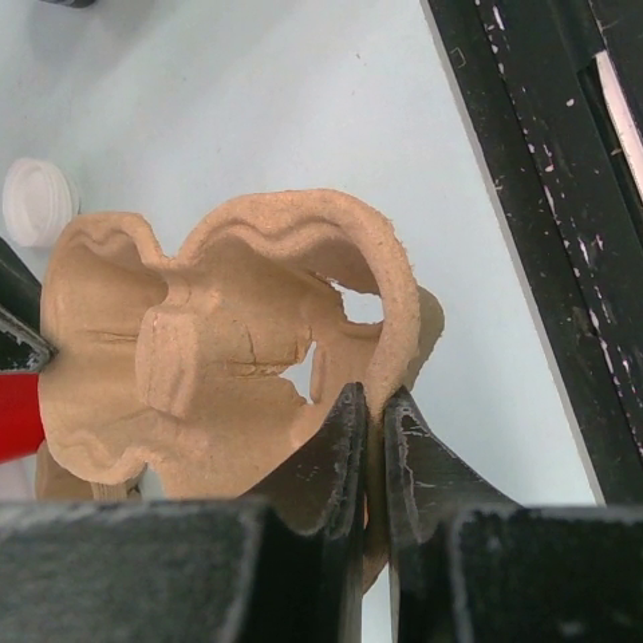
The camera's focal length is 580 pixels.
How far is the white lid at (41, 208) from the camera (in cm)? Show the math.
Real size ~ 8.9 cm
Opposite edges: (41, 161), (41, 247)
Size in the image = 247 - 161 = 86 px
Distance = focal length * real size / size in the image = 580 * 8.9 / 86 = 60.0 cm
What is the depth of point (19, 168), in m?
0.602
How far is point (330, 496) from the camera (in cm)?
7.7
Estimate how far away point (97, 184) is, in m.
0.587
